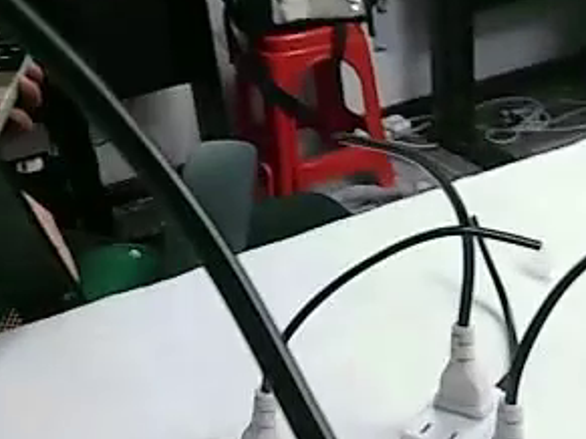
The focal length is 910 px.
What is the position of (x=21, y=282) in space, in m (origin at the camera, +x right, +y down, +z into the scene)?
(-0.166, 0.039, 0.553)

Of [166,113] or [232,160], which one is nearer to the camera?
[232,160]

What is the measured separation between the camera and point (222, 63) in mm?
2322

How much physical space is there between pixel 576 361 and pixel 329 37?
77.31 inches

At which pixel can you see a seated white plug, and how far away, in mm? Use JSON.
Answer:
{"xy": [466, 383], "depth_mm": 359}

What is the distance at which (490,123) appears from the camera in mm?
2634

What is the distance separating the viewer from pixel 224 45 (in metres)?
2.323

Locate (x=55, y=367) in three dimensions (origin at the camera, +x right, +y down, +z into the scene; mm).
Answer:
(-123, 77, 468)

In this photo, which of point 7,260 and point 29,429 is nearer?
point 29,429

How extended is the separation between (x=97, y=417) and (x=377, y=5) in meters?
2.028

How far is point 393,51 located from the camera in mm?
2666

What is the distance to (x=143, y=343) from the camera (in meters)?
0.477

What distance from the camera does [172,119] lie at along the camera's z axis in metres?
2.422

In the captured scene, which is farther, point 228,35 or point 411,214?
point 228,35

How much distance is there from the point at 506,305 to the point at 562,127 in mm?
2181

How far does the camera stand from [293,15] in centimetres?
225.4

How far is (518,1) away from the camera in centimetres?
260.5

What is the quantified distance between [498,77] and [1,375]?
8.088 ft
